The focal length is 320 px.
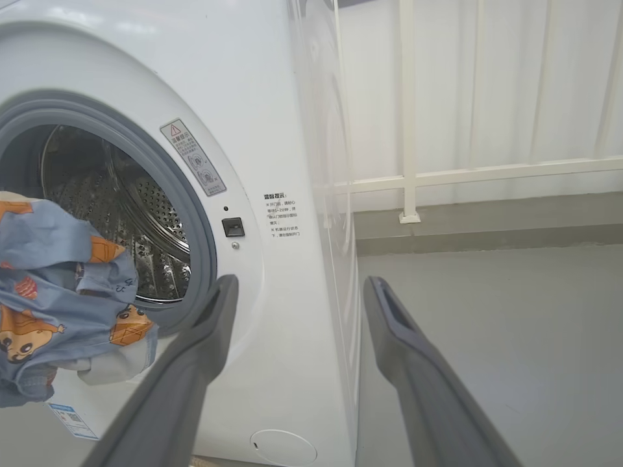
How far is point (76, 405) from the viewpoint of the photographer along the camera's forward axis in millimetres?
522

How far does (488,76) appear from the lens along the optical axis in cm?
91.9

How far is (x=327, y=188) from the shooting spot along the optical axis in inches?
13.82

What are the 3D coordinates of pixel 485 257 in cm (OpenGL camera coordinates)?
(53.0, -7.2, -100.2)

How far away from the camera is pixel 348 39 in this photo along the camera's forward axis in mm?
911

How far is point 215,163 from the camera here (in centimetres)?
30.5

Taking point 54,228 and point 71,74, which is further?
point 71,74

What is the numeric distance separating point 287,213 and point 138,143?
16.6 cm

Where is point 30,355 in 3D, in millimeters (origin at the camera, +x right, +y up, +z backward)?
(-206, -90, -216)

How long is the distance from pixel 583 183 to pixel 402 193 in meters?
0.580

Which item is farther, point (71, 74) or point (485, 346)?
point (485, 346)

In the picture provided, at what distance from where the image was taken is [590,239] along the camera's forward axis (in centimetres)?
96.7

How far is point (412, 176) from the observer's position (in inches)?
41.21

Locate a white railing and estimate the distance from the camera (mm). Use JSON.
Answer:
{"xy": [525, 169], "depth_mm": 998}

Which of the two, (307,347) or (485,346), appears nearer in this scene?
(307,347)

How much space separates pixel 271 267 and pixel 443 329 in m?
0.589

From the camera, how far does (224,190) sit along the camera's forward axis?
1.040 feet

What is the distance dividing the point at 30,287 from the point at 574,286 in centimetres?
106.9
